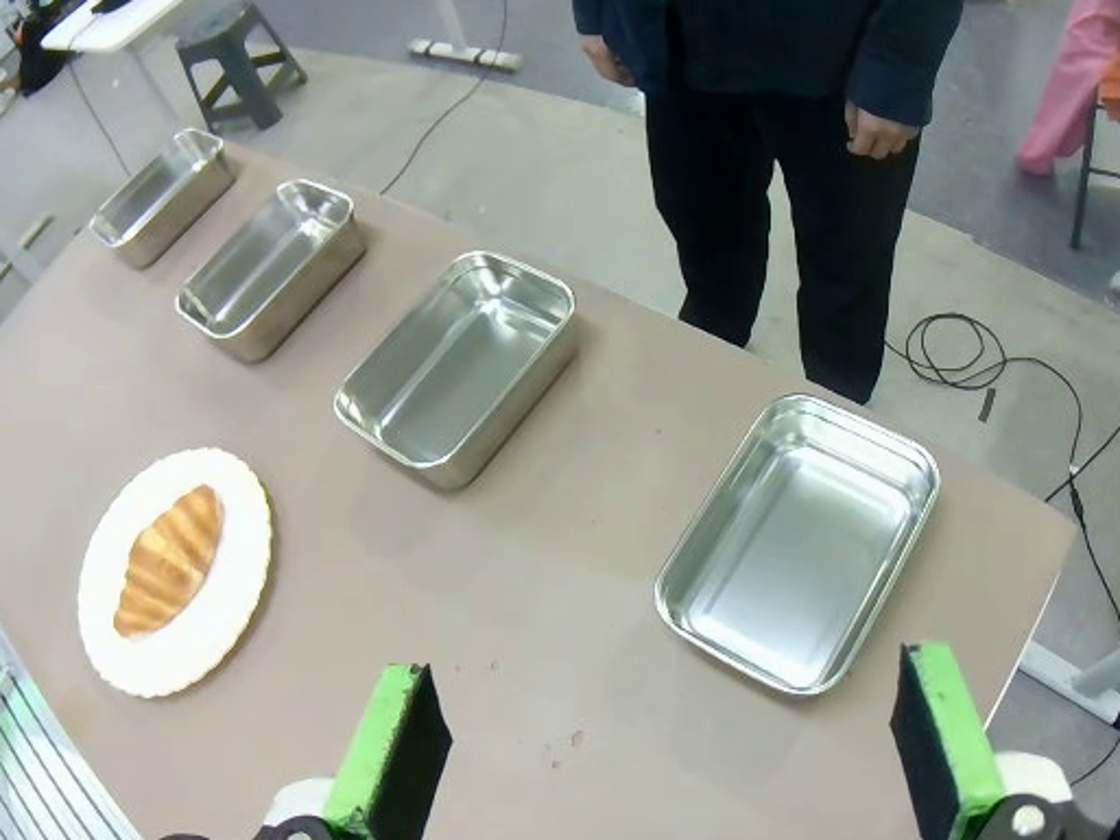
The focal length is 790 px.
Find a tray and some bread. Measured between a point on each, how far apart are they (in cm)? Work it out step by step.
Tray: pixel (472, 358), depth ≈ 63.8 cm
Bread: pixel (171, 555), depth ≈ 55.4 cm
Difference across the image ≈ 28.7 cm
Depth difference = 63.8 − 55.4 = 8.4 cm
Straight-line distance = √(difference across the image² + depth difference²) = √(28.7² + 8.4²) = 29.9 cm
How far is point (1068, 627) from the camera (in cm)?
131.5
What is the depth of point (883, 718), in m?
0.474
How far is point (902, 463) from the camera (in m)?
0.505
